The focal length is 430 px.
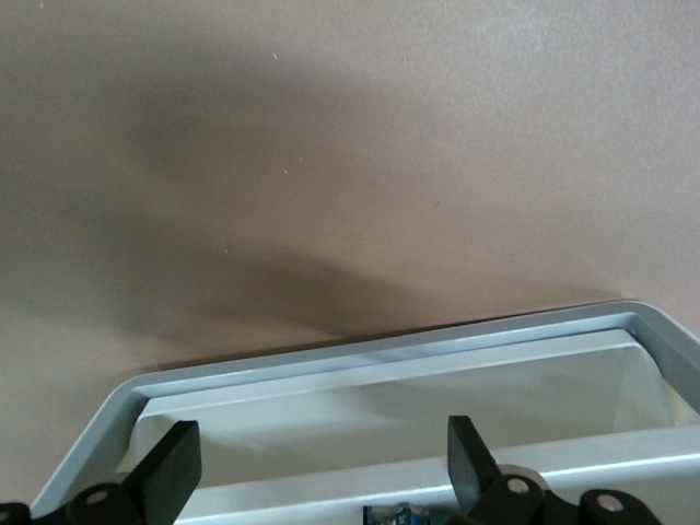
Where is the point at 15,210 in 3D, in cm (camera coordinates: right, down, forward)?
(-15.7, -2.6, 19.5)

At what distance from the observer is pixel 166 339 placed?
232 mm

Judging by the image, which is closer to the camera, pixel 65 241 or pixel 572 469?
pixel 572 469

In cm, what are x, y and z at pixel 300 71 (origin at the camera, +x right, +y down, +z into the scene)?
(-2.1, -7.7, 16.6)

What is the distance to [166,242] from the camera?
7.98 inches

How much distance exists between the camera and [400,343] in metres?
0.216

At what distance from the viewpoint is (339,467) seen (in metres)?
0.236

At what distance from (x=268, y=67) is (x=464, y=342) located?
15.4 cm

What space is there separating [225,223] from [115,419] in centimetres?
11.4

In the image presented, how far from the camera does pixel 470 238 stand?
19.9 centimetres

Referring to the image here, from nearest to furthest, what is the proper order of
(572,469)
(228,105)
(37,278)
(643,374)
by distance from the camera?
(572,469) → (228,105) → (643,374) → (37,278)

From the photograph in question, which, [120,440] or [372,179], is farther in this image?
[120,440]

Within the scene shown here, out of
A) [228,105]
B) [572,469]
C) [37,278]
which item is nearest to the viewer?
[572,469]

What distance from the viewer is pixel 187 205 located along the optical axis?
193mm

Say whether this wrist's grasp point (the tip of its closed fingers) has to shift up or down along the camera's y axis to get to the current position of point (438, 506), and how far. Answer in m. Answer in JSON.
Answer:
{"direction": "down", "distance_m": 0.023}

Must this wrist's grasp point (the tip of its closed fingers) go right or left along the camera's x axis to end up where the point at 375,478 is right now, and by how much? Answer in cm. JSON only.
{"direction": "right", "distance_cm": 1.8}

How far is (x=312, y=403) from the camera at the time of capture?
21.4 cm

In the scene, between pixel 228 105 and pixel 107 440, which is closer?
pixel 228 105

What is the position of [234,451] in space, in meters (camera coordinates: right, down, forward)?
(-0.065, 0.101, 0.231)

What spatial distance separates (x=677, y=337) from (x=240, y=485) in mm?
193

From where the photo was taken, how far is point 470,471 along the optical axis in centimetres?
12.0

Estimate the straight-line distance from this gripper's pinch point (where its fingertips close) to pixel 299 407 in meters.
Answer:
0.055

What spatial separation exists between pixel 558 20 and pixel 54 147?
21.0 cm

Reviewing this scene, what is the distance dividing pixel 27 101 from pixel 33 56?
1.8 cm

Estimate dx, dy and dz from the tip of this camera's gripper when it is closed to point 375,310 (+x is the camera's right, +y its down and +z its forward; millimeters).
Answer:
(22, -40, 56)

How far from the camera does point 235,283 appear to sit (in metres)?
0.214

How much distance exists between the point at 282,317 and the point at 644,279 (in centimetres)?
18.4
